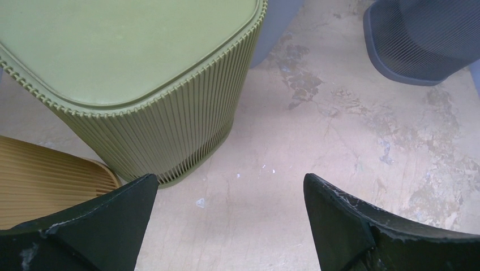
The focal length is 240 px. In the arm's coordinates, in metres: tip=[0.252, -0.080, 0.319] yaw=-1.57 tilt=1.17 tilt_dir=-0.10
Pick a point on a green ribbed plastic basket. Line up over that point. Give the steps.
Green ribbed plastic basket: at (134, 65)
Spot straight below the gripper: (200, 204)
Error right in the picture ≈ -0.067 m
Error up in the picture ≈ 0.075 m
Picture right, in the arm's axes = (cos(yaw), sin(yaw)) = (cos(-1.57), sin(-1.57)) = (0.001, -1.000)
Picture up, in the arm's axes = (-sin(yaw), cos(yaw)) = (1.000, 0.001)
Move = error right × picture right + error up × picture up = -0.067 × (0.001, -1.000) + 0.075 × (1.000, 0.001) = (0.075, 0.067) m
Target = tip + move = (0.252, -0.080) + (0.075, 0.067) = (0.327, -0.013) m
Length of the move = √(0.075² + 0.067²) = 0.101 m
Lined up to begin with (within 0.02 m)? 0.101 ≥ 0.02, so no
